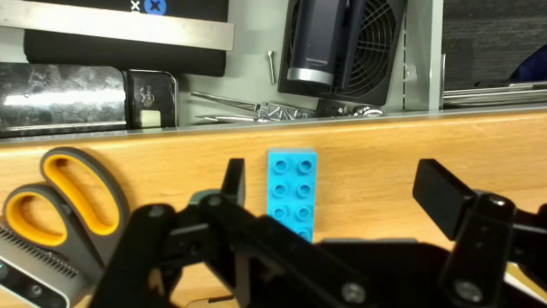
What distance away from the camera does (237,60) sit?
38.2 cm

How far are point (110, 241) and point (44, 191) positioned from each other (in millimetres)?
57

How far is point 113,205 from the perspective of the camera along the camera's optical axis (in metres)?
0.231

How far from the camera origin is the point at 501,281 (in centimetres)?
7.3

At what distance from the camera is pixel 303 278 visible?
7.3 centimetres

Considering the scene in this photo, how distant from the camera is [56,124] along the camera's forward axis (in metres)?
0.355

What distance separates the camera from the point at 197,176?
0.772 ft

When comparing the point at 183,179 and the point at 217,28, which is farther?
the point at 217,28

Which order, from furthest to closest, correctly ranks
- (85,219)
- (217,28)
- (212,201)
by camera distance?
(217,28) > (85,219) > (212,201)

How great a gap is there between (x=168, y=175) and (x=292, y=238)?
0.169 m

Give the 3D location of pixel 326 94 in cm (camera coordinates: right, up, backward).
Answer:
(5.8, 6.8, -35.3)

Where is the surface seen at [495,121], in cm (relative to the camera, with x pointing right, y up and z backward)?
(17.6, 2.7, -25.1)

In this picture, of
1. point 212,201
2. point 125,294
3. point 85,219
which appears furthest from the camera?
point 85,219

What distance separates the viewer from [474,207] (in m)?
0.111

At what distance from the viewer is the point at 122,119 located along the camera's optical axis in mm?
362

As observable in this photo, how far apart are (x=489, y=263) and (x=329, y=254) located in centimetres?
3.9

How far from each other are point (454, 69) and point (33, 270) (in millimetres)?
1369

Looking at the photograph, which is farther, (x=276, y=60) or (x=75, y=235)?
(x=276, y=60)

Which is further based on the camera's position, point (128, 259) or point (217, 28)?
point (217, 28)

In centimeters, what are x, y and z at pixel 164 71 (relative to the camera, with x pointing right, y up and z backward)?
(-12.7, 9.6, -36.0)

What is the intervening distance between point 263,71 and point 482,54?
46.43 inches

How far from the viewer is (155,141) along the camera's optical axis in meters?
0.230

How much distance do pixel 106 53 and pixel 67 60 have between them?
0.042 meters
